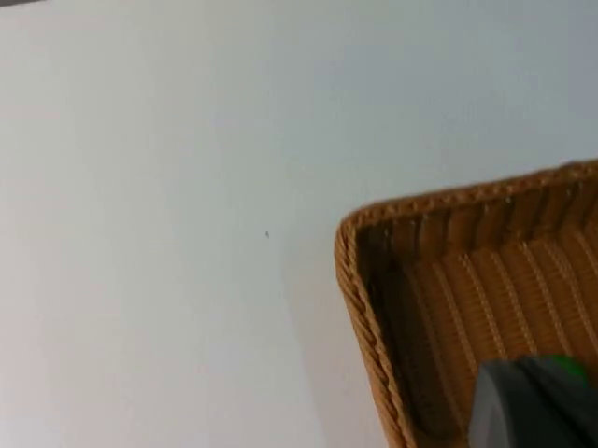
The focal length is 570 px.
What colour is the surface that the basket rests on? The surface is white or pale grey.
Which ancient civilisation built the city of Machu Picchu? The Inca
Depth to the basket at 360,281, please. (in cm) 38.5 cm.
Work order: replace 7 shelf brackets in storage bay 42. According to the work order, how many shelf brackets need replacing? 7 shelf brackets
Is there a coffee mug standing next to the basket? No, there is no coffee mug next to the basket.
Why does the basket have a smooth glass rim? The basket's rim isn't smooth glass; it has a braided, woven look.
